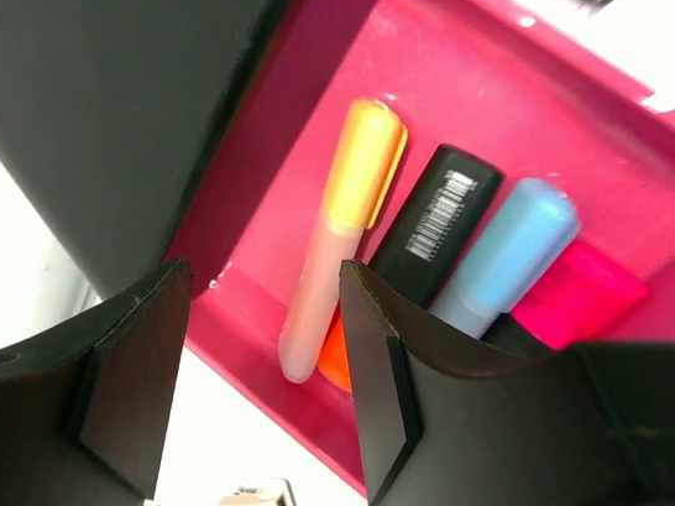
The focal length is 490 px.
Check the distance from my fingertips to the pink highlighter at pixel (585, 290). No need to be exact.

4 in

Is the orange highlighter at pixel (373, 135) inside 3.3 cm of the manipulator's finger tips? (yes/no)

no

